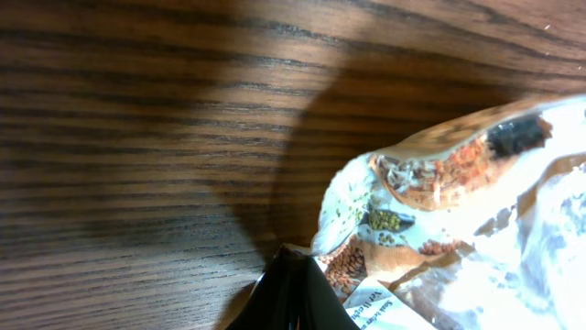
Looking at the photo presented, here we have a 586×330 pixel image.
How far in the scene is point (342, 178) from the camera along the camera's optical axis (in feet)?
0.374

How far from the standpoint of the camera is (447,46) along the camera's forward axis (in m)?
0.068

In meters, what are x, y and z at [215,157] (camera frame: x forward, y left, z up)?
(0.067, 0.018, 0.002)

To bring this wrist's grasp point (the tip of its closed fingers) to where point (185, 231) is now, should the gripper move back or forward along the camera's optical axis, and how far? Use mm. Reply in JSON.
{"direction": "back", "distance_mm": 19}

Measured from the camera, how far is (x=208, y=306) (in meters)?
0.097

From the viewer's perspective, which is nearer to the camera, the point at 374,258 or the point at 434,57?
the point at 434,57

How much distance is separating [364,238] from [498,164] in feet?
0.230

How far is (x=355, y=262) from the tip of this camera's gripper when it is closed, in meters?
0.054

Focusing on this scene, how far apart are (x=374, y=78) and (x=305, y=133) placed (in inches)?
0.78

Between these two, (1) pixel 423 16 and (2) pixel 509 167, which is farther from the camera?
(2) pixel 509 167

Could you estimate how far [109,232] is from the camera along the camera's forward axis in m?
0.070

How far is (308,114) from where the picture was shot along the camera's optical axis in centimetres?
6.8

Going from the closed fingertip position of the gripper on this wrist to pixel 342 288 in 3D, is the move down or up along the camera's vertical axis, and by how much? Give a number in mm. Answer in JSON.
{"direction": "down", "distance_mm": 24}

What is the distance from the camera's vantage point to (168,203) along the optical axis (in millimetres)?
70

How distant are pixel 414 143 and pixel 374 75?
0.192 feet

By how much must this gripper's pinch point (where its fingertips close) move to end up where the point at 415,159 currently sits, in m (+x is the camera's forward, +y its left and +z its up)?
(0.025, -0.050, 0.036)

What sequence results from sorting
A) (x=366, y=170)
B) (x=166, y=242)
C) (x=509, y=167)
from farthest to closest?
(x=509, y=167) → (x=366, y=170) → (x=166, y=242)

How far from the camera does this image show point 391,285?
0.147 metres

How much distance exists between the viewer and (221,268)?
8.8 centimetres

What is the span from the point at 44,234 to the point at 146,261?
0.076 feet

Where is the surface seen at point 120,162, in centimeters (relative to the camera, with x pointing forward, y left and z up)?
(6.1, 3.6, 0.1)

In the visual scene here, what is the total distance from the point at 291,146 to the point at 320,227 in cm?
6.3

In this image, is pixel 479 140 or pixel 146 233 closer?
pixel 146 233

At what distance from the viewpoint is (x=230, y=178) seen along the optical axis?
71 millimetres

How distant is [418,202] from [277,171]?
8.3cm

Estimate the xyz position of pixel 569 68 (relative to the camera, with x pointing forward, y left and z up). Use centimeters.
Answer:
(8.4, -7.8, 2.8)

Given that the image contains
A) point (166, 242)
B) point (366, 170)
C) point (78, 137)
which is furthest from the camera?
point (366, 170)
